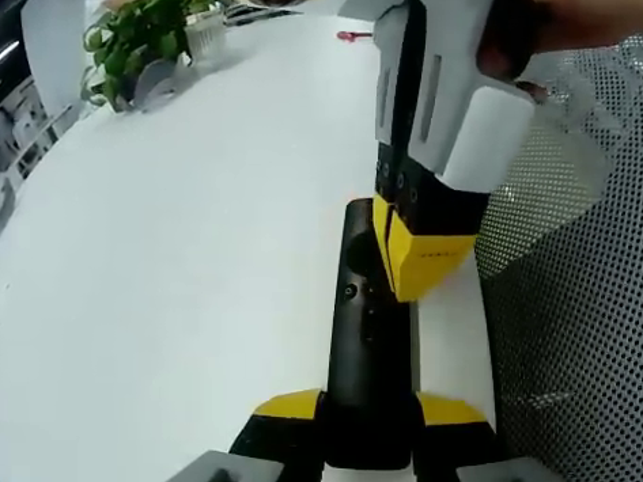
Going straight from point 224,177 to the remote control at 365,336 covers 18.9 centimeters.
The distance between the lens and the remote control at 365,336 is 12.7 centimeters.
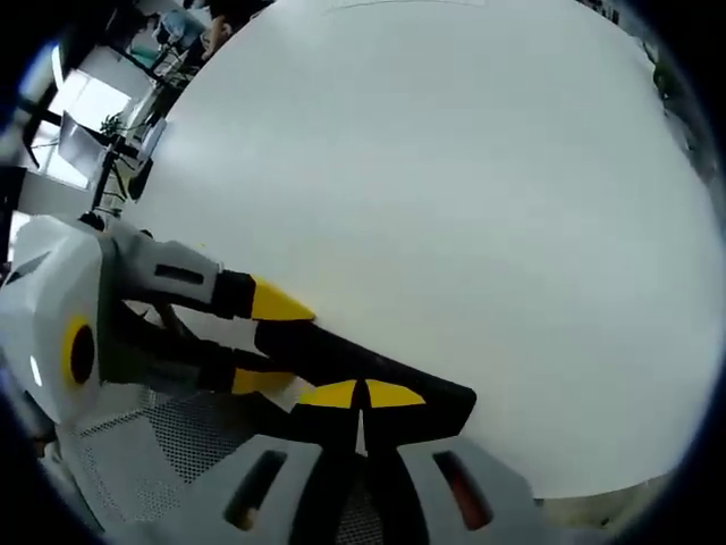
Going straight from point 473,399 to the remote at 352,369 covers 7.3 centimeters.
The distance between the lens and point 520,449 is 10.1 centimeters.
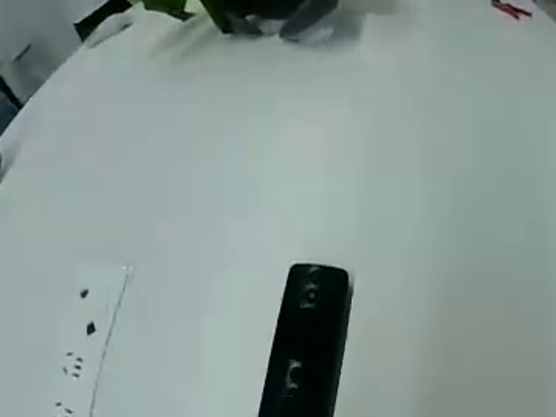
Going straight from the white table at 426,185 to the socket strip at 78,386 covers 31.2 centimeters.
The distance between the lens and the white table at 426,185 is 23.2 centimeters.
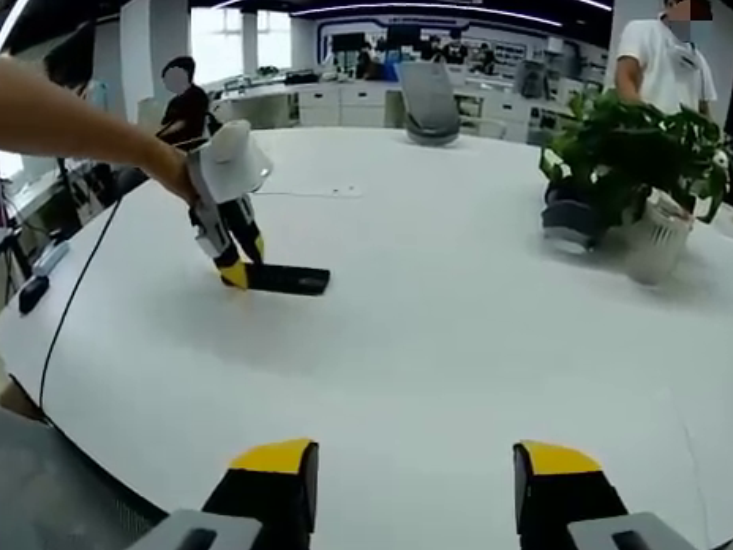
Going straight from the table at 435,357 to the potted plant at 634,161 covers 44.3 centimeters.
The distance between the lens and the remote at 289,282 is 40.6 centimeters.
